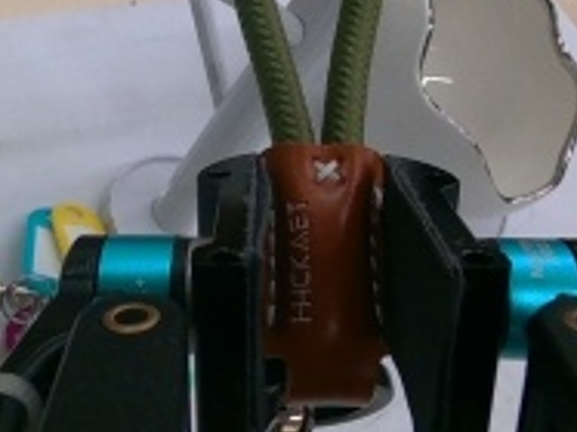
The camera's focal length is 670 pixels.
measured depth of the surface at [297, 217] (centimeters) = 9.8
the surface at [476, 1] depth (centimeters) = 33.8
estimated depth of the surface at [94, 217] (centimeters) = 27.0
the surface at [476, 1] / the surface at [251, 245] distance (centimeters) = 29.9
